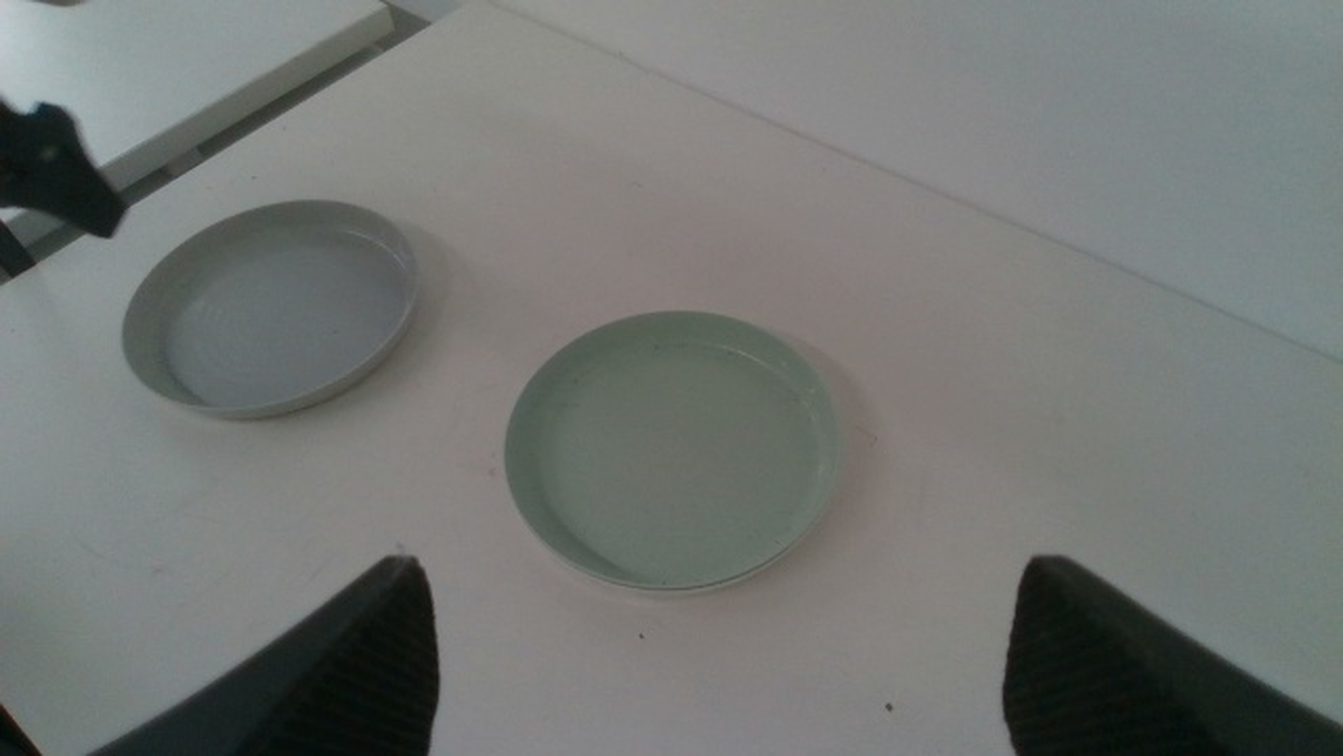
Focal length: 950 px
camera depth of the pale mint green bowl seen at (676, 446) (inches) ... 21
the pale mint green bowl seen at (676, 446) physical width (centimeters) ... 19
